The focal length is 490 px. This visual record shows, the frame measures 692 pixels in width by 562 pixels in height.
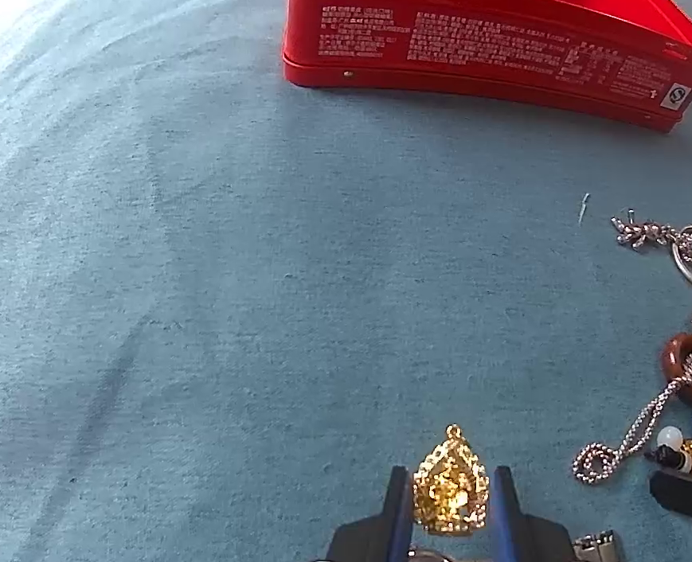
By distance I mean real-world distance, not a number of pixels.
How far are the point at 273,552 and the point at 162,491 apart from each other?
3.9 centimetres

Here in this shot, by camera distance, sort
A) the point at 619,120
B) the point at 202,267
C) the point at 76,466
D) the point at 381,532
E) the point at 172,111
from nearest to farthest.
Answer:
the point at 381,532 → the point at 76,466 → the point at 202,267 → the point at 172,111 → the point at 619,120

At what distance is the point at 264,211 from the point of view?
0.627ft

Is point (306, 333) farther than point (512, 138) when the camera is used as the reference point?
No

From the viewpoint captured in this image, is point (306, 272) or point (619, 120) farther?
point (619, 120)

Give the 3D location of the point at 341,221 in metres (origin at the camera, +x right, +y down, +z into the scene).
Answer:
(-0.002, -0.023, 0.190)

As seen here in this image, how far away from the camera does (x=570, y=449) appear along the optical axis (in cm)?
14.5

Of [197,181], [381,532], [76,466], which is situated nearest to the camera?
[381,532]

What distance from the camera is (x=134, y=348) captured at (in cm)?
15.7

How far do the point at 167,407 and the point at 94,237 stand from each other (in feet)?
0.269

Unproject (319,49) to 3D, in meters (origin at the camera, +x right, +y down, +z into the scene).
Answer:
(-0.018, -0.115, 0.225)

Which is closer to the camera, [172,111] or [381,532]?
[381,532]

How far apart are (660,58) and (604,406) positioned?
0.202 metres

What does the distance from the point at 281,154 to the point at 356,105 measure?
51 millimetres

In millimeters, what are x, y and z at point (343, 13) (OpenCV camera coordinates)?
(-7, -127, 208)

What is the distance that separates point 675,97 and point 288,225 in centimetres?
24.0

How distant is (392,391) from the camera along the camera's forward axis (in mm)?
154

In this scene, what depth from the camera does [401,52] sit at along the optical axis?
226 mm

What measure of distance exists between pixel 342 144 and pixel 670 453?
0.186 meters

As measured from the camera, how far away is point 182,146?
21.1cm

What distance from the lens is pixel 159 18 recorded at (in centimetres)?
28.7

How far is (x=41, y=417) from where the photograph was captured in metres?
0.142

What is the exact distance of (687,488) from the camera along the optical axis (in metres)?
0.122
